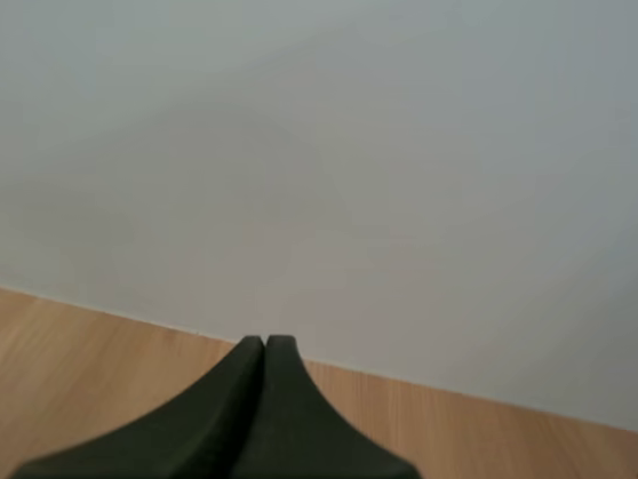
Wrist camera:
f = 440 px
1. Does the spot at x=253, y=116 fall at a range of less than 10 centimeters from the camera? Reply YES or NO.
NO
